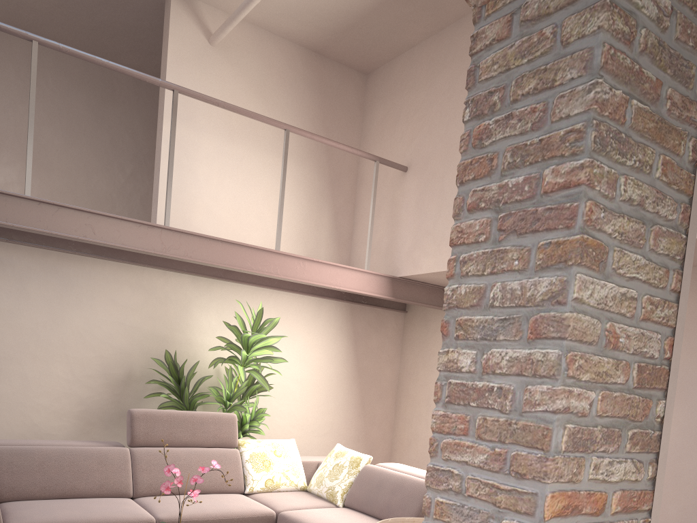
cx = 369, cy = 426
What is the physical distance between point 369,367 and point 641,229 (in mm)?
5027

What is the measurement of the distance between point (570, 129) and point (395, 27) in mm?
4770

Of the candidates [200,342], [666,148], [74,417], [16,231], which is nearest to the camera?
[666,148]

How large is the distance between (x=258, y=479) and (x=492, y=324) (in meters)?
3.32

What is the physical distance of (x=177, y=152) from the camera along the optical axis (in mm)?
5118

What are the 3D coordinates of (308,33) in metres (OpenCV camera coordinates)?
(-0.53, -3.45, 5.41)

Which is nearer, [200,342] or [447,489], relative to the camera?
[447,489]

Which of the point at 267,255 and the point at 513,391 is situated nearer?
the point at 513,391

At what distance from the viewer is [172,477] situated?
420 centimetres

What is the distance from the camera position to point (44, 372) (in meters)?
4.66

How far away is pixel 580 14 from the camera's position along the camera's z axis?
1281 mm

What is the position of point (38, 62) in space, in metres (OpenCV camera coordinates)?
(-3.18, -3.50, 5.94)

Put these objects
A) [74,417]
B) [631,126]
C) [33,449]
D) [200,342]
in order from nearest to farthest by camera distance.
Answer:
[631,126], [33,449], [74,417], [200,342]

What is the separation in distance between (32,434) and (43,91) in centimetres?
362

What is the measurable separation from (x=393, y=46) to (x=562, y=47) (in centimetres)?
490

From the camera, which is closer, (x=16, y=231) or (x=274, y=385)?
(x=16, y=231)

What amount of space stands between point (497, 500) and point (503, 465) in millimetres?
82

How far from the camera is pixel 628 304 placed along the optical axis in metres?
1.40

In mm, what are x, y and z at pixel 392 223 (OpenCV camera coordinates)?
(210, -1855, 5648)

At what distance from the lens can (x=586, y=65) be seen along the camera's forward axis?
127 cm

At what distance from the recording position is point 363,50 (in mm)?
5615

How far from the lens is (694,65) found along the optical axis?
1435mm

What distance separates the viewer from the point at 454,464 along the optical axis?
155 cm
